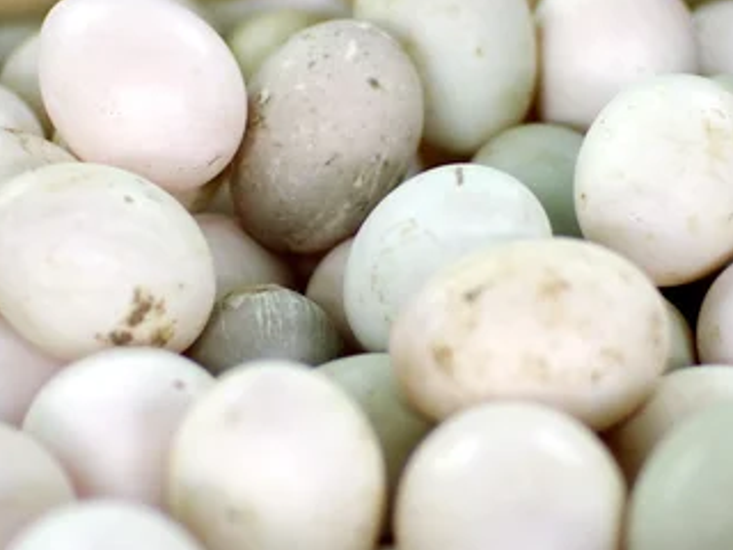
Measure the width of the speckled egg located at (x=534, y=333) from the image. In mm, please. A rough figure will do.
=> 37
Length of the speckled egg located at (x=534, y=333) (longest side) in mm? A rough figure will do.
=> 64
Distance of the speckled egg located at (x=534, y=333) from the lens in mm? A rough figure will do.
=> 463
